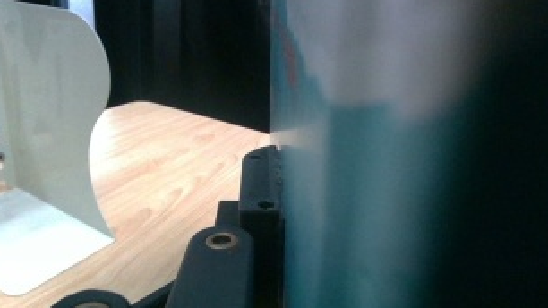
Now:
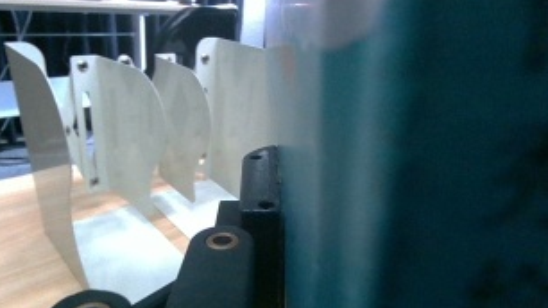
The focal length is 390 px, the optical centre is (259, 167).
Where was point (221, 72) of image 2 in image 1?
[5, 44]
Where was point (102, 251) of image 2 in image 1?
out of view
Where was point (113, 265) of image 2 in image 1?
out of view
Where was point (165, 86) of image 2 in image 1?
out of view
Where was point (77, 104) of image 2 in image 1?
out of view
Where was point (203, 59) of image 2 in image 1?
out of view
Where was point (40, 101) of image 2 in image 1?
out of view
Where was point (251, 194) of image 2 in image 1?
on the gripper
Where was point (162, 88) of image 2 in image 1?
out of view
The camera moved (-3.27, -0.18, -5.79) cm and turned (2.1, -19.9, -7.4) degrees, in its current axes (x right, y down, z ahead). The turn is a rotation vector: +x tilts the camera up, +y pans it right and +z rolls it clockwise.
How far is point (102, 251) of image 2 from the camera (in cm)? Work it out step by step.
In image 1: out of view, so can't triangulate
Estimated depth ≈ 34.2 cm
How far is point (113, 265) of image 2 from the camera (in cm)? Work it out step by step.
In image 1: out of view, so can't triangulate
Estimated depth ≈ 32.7 cm
